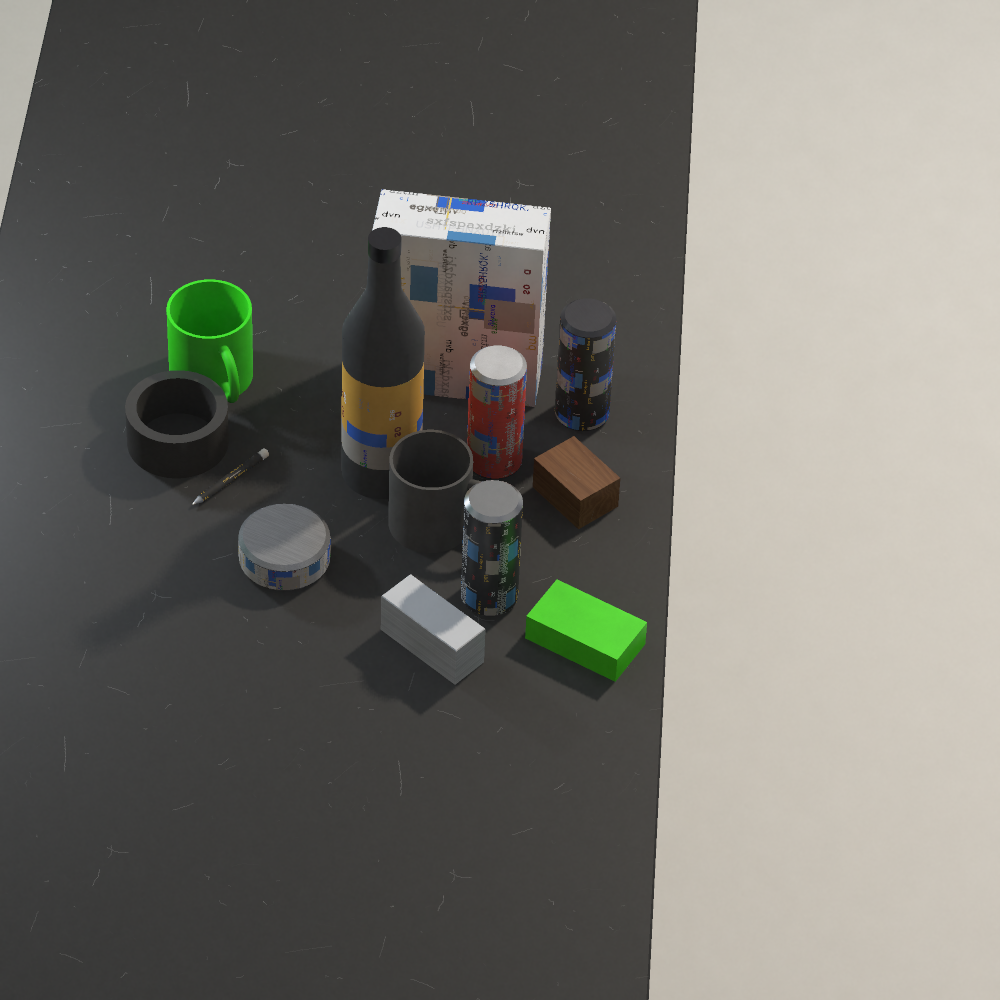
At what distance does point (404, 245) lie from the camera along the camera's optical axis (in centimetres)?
363.1

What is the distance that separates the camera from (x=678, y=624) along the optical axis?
461.6 cm

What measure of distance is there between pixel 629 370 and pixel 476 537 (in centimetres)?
37.3

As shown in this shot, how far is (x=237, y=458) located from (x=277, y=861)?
0.487 m

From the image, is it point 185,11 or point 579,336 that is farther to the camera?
point 185,11

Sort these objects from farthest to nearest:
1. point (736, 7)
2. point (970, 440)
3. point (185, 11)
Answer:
point (736, 7) → point (970, 440) → point (185, 11)

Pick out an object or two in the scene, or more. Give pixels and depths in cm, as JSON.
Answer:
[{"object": "can", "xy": [496, 411], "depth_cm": 362.5}, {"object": "pen", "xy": [231, 476], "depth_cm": 367.8}]

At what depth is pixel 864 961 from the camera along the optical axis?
428.5 centimetres

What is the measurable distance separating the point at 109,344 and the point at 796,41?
1.809 m

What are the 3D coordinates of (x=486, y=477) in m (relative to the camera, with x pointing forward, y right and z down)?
(3.692, -0.013, -0.021)

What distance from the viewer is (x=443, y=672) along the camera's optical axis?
11.553ft

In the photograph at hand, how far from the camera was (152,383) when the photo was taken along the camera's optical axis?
12.150 ft

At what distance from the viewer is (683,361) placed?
16.147 feet

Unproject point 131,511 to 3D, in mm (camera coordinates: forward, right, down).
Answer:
(3654, -347, 11)

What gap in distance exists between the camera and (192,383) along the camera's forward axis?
3711 millimetres

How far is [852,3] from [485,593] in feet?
6.847

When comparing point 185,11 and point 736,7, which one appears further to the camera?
point 736,7

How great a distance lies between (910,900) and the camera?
4.345m
